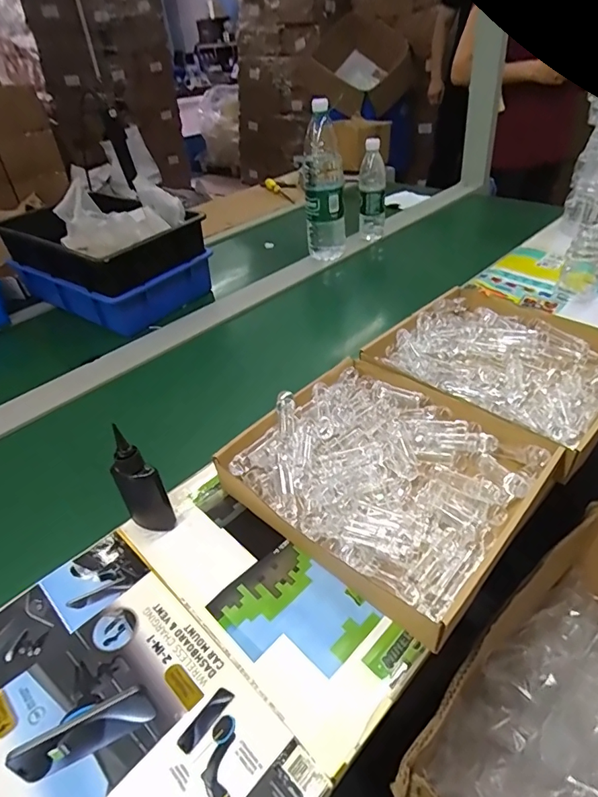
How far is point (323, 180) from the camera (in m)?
1.00
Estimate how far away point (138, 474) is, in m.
0.49
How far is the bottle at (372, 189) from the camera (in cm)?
111.7
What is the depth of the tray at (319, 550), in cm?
54.2
